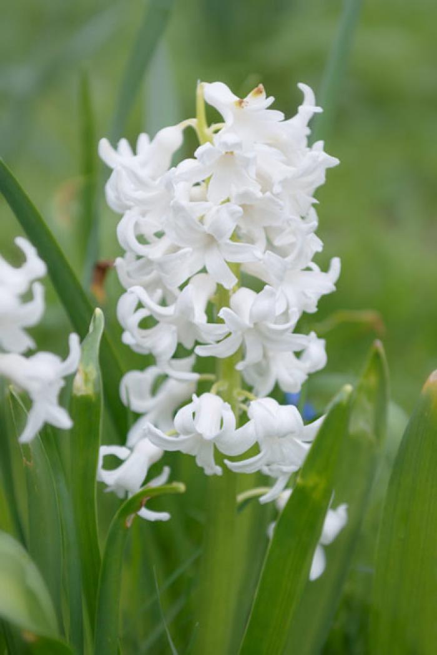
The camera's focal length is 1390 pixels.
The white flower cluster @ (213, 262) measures 7.1 centimeters across.
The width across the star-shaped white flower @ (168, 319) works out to 3.3 centimeters.
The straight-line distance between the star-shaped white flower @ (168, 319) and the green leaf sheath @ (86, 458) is 5.4 centimeters.
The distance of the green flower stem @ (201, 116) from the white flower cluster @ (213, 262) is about 5.4 centimeters.
